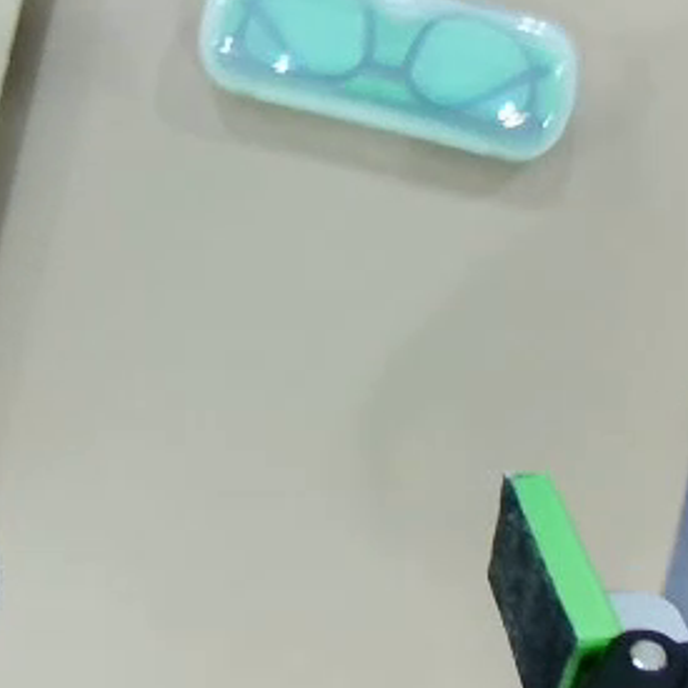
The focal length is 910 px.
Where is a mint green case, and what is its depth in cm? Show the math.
Location: (296, 36)
Opposite edges: (204, 10), (573, 101)
Apparent size = √((573 - 204)² + (101 - 10)²) = 380 px
True size ≈ 16.2 cm
Depth = focal length · true size / apparent size = 910 · 16.2 / 380 = 38.8 cm
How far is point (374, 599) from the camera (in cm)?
39.0
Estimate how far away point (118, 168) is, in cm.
39.7
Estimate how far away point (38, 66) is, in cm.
39.9
